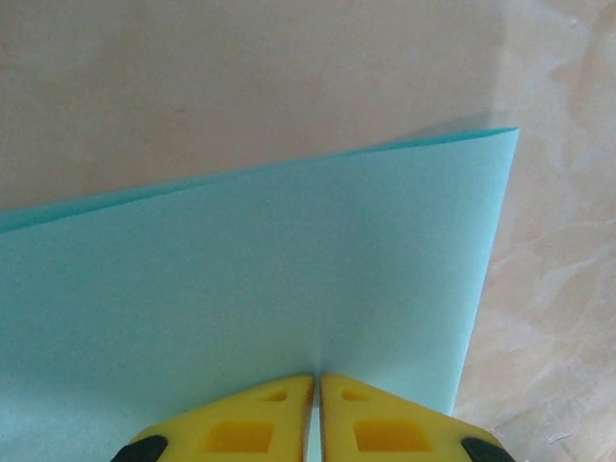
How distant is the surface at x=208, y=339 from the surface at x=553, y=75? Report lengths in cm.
About 8.1cm.
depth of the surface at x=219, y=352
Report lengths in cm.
About 7.7cm.
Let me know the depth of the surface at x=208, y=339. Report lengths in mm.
About 75mm.
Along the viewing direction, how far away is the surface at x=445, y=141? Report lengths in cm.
About 7.6cm.
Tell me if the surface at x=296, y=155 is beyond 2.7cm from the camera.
Yes.
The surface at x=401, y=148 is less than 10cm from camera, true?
Yes.
